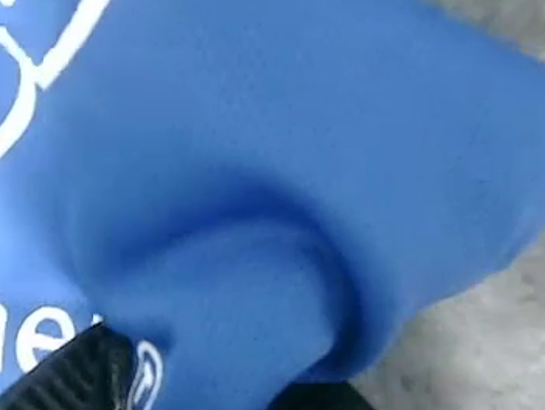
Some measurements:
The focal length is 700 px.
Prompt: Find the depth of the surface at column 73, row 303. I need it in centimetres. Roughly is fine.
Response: Close to 14 centimetres.

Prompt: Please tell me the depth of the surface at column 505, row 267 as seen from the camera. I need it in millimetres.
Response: 140 millimetres, roughly.

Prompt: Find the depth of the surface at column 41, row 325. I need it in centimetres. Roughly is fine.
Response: It's roughly 14 centimetres from the lens.

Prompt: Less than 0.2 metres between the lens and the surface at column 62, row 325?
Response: yes

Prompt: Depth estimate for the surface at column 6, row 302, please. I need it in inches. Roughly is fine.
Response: I'd estimate 6 inches.

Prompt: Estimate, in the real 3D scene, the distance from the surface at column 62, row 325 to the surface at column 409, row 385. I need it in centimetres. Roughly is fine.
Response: About 7 centimetres.

